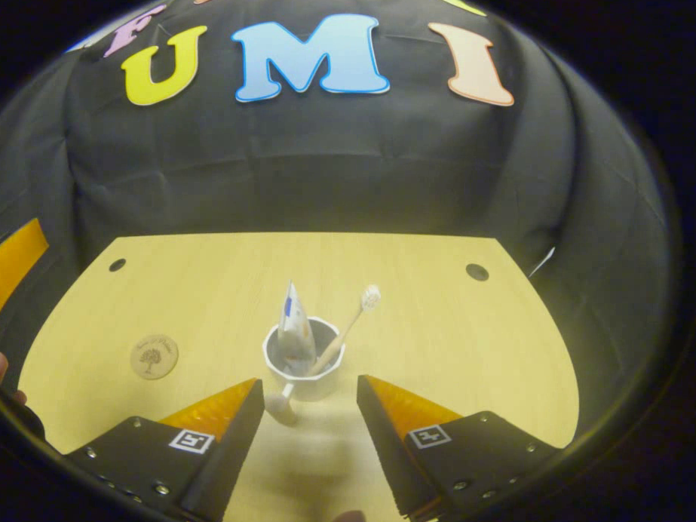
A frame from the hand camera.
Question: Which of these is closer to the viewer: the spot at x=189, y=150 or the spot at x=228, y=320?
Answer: spot at x=228, y=320

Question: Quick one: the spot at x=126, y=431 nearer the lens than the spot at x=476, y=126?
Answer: yes

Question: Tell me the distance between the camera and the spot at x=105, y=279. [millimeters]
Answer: 358

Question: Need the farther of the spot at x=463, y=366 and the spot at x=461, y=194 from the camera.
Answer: spot at x=461, y=194

